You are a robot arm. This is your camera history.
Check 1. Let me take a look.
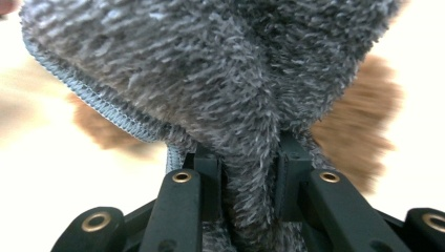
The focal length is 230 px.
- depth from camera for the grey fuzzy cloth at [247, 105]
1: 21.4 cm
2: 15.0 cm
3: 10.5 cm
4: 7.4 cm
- 4
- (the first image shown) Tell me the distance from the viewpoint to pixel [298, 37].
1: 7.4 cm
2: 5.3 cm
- 1
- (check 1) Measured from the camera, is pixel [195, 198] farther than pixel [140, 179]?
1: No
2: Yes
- 1
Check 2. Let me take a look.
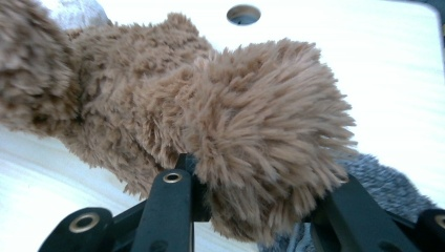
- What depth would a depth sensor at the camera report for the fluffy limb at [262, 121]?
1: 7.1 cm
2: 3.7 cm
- 1
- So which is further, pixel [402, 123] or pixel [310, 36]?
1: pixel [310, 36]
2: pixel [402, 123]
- 1
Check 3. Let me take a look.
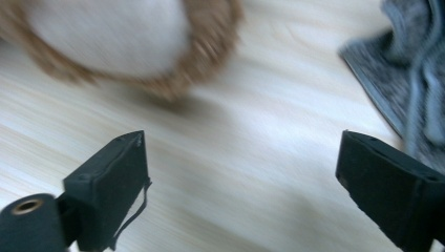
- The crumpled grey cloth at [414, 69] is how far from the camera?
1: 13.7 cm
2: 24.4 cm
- 1
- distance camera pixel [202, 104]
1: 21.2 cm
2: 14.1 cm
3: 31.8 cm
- 2
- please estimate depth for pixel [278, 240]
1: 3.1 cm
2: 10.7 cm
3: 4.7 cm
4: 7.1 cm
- 2
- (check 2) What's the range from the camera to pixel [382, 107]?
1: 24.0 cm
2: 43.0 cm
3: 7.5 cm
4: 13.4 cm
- 1
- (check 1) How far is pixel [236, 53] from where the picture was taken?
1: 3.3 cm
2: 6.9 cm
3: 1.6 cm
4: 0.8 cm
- 2
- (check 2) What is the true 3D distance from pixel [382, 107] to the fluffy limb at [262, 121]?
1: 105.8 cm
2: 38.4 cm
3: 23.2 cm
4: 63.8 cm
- 3
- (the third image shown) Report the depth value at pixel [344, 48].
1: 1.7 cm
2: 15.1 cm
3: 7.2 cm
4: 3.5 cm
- 2
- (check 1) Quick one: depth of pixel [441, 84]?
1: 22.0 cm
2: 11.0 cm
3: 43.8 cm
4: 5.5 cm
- 1
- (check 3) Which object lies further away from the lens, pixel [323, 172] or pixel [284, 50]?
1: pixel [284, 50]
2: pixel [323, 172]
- 1
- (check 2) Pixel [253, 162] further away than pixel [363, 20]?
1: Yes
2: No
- 2
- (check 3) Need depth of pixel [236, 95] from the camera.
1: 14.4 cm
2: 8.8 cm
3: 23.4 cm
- 1
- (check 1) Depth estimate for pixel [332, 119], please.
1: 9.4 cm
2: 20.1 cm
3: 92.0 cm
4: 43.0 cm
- 2
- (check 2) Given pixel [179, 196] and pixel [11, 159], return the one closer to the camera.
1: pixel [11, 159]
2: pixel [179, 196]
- 2
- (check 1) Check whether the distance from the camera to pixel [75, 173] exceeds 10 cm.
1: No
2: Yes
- 2
